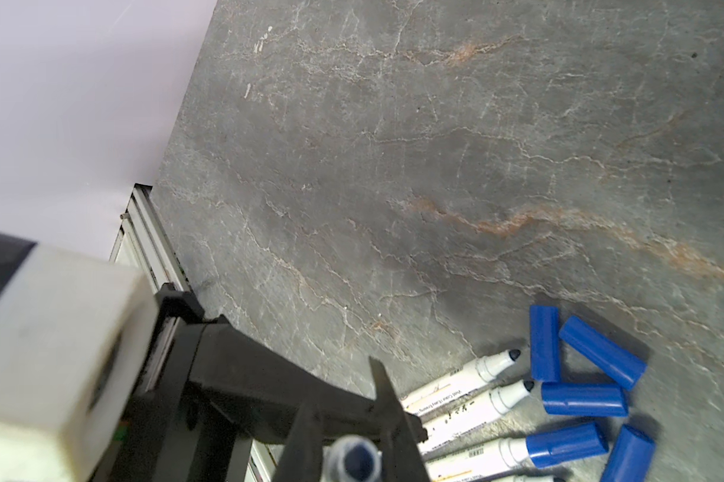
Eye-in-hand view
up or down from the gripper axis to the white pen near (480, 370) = down
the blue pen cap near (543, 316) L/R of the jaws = right
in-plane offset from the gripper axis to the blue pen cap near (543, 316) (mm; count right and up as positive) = (+101, -54)
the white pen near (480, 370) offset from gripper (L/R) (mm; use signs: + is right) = +75
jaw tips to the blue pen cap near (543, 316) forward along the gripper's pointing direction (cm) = 9.2
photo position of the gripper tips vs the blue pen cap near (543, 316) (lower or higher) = lower
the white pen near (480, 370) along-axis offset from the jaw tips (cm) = 9.2
